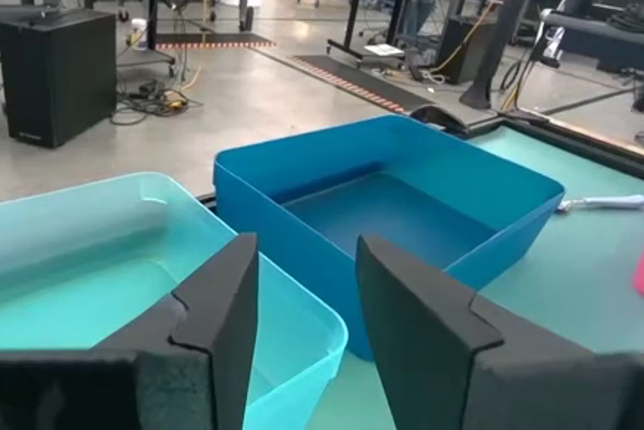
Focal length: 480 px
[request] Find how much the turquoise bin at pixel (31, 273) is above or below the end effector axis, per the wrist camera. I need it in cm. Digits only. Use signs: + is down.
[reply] 11.7
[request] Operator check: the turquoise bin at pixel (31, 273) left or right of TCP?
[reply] left
